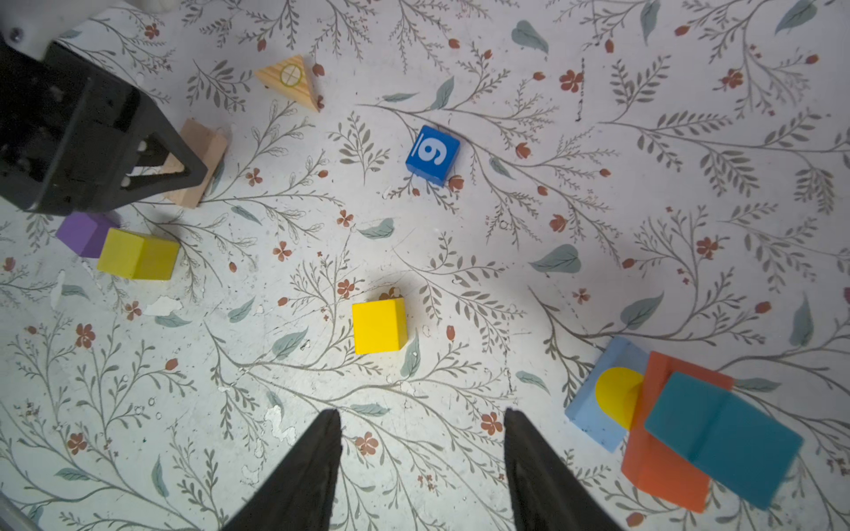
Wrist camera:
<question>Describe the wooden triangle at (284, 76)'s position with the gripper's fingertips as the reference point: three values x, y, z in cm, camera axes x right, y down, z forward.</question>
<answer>(-10.5, -18.2, 13.5)</answer>
